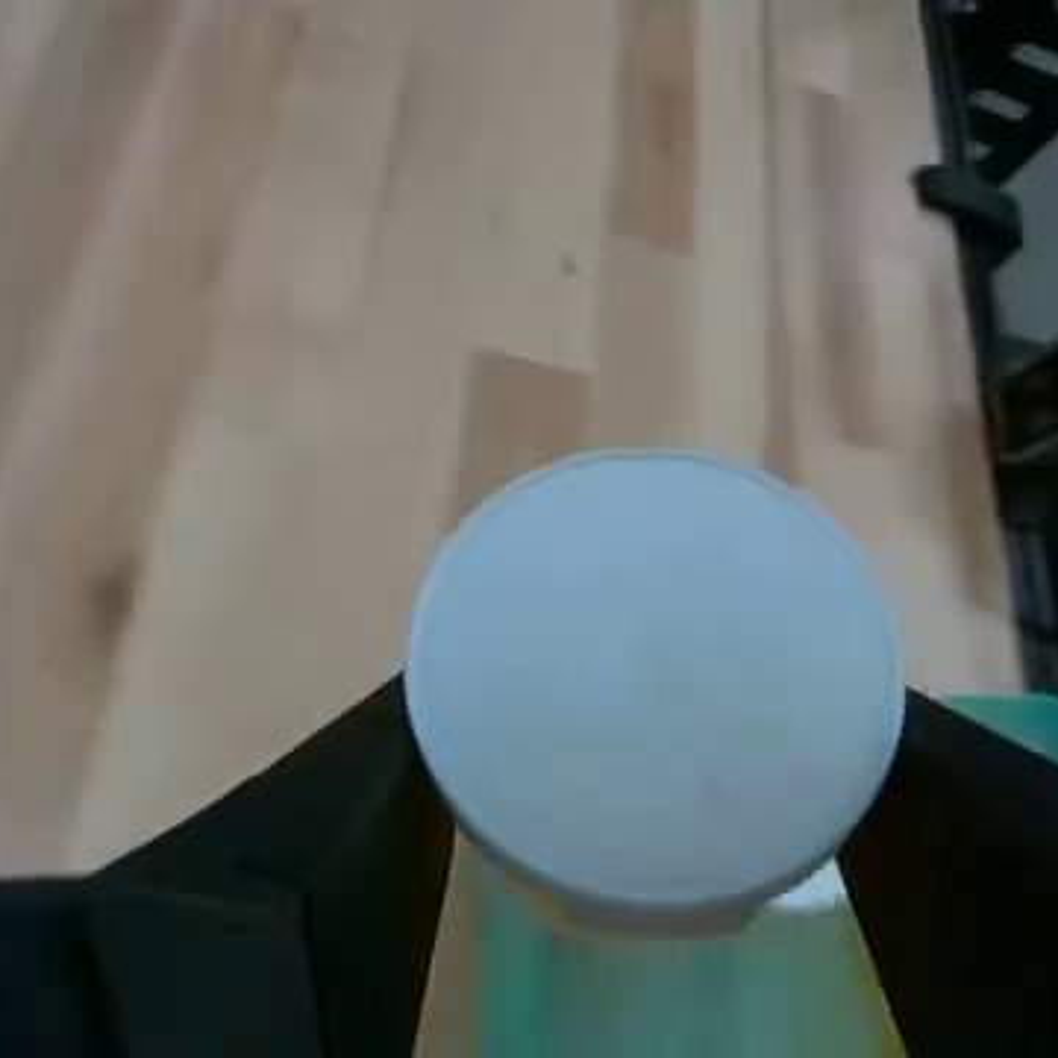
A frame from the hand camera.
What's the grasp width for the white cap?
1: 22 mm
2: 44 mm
2: 44 mm
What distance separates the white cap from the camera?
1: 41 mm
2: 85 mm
2: 85 mm
